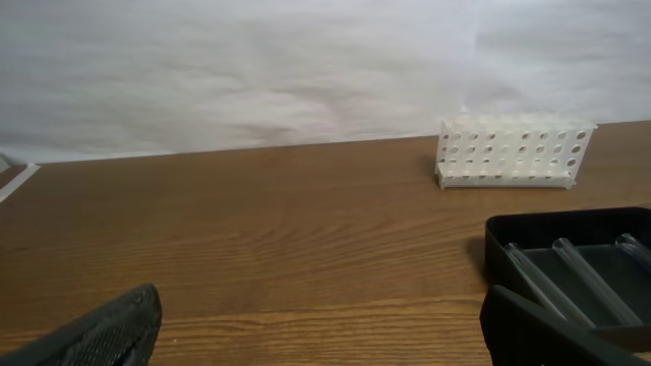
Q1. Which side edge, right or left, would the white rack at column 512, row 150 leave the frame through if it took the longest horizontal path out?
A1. Left.

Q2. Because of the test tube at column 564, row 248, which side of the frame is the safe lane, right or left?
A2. Left.

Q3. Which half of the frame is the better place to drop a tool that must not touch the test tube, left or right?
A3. Left.

